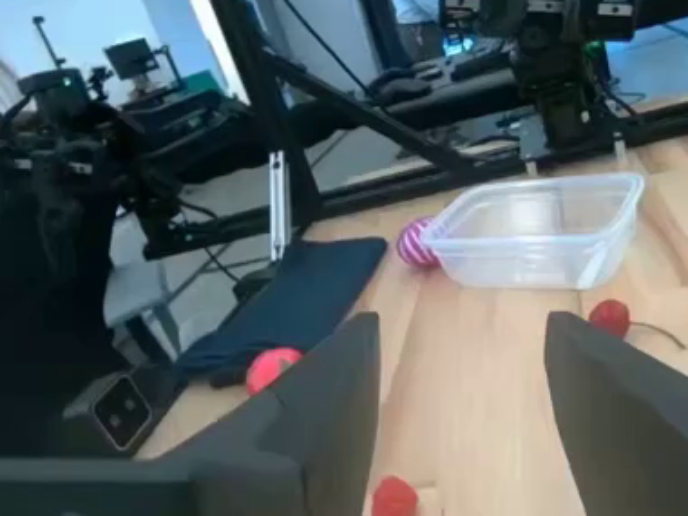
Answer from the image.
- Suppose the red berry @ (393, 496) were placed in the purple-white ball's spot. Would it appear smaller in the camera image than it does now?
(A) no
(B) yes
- B
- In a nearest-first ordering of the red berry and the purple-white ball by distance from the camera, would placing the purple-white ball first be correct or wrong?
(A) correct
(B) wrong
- B
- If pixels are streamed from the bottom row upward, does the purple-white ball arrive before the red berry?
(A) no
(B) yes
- A
